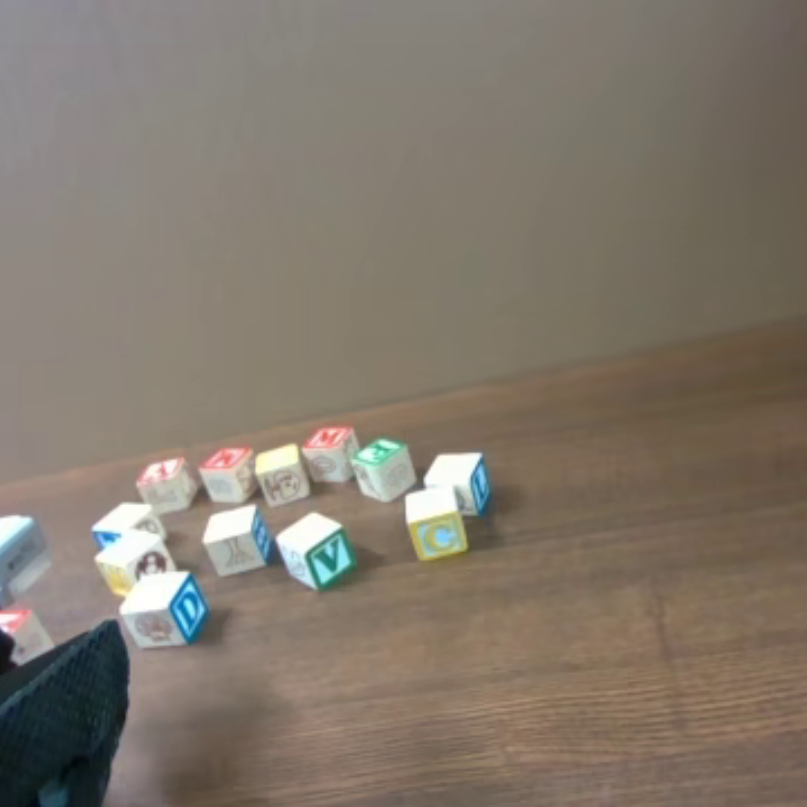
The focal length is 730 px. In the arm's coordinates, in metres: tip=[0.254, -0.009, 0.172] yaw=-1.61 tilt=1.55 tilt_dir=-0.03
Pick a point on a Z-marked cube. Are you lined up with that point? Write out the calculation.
Z-marked cube: at (162, 608)
Where the gripper would land if lowered straight down: below the picture
Gap right in the picture ≈ -0.211 m
Gap up in the picture ≈ 0.234 m
Picture right, in the arm's axes = (cos(yaw), sin(yaw)) = (cos(-1.61), sin(-1.61)) = (-0.039, -0.999)
Picture up, in the arm's axes = (-sin(yaw), cos(yaw)) = (0.999, -0.039)
Move = gap right · picture right + gap up · picture up = -0.211 · (-0.039, -0.999) + 0.234 · (0.999, -0.039) = (0.242, 0.202) m
New position = tip + move = (0.254, -0.009) + (0.242, 0.202) = (0.496, 0.193) m
Length of the move = √(0.242² + 0.202²) = 0.315 m
Lined up (within 0.02 m)? 0.315 ≥ 0.02, so no
